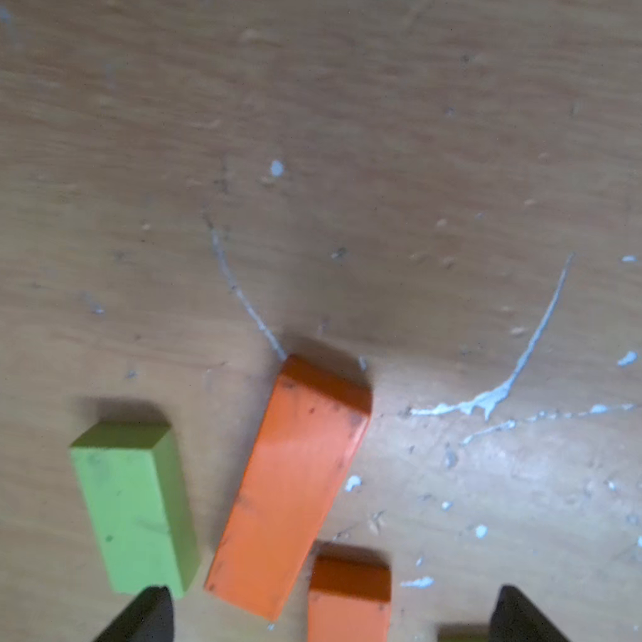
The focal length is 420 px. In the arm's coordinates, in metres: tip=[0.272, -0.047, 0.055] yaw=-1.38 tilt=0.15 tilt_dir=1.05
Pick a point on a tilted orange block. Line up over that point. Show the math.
Tilted orange block: at (292, 486)
Where the gripper would land: (333, 499)
Gap right in the picture ≈ -0.013 m
Gap up in the picture ≈ 0.003 m
Picture right, in the arm's axes = (cos(yaw), sin(yaw)) = (cos(-1.38), sin(-1.38)) = (0.190, -0.982)
Picture up, in the arm's axes = (-sin(yaw), cos(yaw)) = (0.982, 0.190)
Move = gap right * picture right + gap up * picture up = -0.013 * (0.190, -0.982) + 0.003 * (0.982, 0.190) = (0.000, 0.013) m
Target = tip + move = (0.272, -0.047) + (0.000, 0.013) = (0.272, -0.034) m
Length of the move = sqrt(0.000^2 + 0.013^2) = 0.013 m
Already lined up (within 0.02 m)? 0.013 < 0.02, so yes
